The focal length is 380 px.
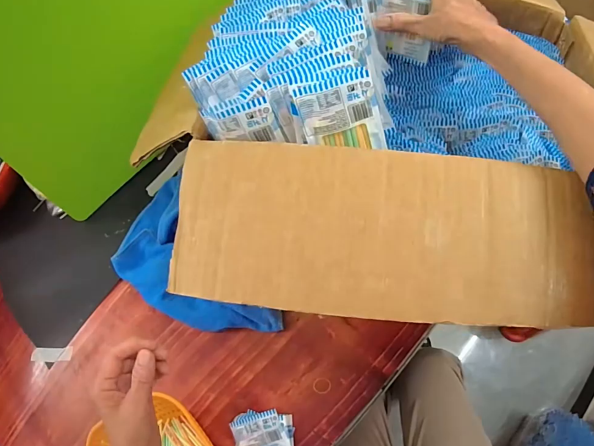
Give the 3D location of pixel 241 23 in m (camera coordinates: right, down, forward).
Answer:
(-0.059, -0.191, 0.326)

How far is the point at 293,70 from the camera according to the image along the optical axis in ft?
0.980

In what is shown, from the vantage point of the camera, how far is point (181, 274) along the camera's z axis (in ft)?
0.937

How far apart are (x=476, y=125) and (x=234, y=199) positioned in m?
0.258

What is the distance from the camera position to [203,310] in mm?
507

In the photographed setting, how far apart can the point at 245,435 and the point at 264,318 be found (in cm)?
16.1

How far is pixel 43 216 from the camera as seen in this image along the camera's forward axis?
25.27 inches

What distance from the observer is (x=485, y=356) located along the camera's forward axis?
985 mm

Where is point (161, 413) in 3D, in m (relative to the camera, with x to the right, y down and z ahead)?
(-0.200, 0.262, 0.461)

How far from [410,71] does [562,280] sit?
0.283 metres

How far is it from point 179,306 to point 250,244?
289 millimetres

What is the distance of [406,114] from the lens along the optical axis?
37.1cm

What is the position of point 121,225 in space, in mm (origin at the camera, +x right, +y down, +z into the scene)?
(-297, 2, 590)

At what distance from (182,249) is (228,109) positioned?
0.120 metres

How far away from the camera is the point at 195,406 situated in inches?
18.65

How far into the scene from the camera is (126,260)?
21.76 inches

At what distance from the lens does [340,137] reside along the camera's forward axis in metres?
0.313
